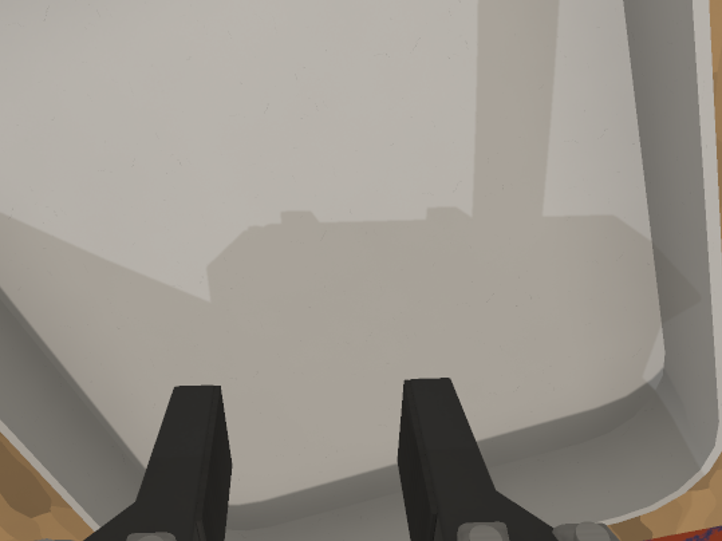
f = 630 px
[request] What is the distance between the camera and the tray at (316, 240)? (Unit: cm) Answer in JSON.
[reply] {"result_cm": 24.6}
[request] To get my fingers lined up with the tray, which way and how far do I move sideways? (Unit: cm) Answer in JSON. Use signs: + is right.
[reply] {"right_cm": 0.4}
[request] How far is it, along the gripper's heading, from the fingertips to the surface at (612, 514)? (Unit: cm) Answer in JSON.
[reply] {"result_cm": 7.7}
